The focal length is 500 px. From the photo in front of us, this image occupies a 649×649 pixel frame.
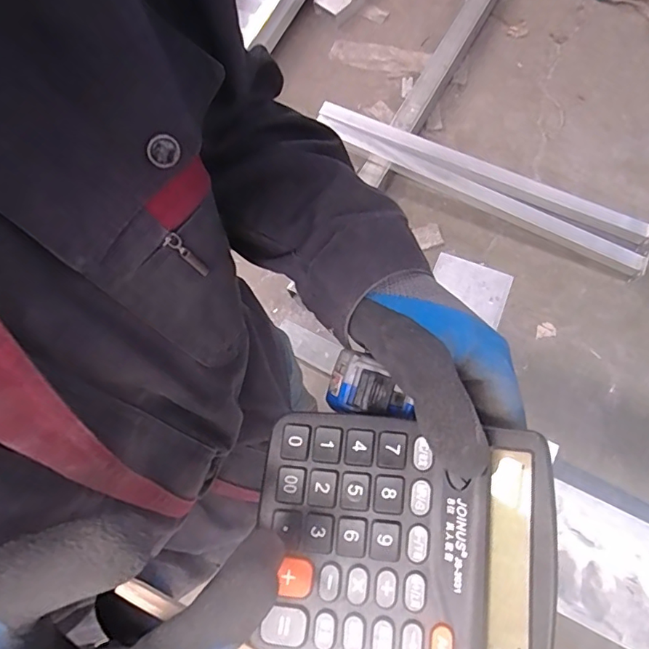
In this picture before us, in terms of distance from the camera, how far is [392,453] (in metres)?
0.26

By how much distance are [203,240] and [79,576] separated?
0.17 metres

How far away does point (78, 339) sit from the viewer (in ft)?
0.80

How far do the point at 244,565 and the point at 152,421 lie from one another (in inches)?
4.99

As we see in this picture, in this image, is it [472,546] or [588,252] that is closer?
[472,546]

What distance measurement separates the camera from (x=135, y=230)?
0.848 feet

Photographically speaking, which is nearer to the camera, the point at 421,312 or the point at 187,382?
the point at 421,312

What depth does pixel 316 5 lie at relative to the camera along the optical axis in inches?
73.43

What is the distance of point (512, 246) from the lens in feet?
4.85

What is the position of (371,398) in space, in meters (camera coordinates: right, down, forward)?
(0.026, 0.040, 0.272)

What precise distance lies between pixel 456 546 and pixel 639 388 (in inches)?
51.12

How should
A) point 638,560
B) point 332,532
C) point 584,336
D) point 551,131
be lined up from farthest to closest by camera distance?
point 551,131
point 584,336
point 638,560
point 332,532

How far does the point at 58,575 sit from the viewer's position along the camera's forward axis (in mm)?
195

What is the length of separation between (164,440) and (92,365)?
0.275ft

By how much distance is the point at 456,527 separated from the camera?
24.4 cm

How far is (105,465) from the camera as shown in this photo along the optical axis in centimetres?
26.5

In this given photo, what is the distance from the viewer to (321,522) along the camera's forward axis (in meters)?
0.26

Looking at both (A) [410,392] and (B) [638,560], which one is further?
(B) [638,560]

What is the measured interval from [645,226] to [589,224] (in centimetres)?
15.4

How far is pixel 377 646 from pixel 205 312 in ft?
0.65

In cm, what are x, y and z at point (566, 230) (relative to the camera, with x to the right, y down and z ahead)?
(70.8, -27.6, 137.6)

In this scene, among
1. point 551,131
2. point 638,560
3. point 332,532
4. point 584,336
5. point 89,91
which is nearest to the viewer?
point 89,91

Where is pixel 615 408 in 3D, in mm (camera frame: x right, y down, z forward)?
(800, 230, 1290)
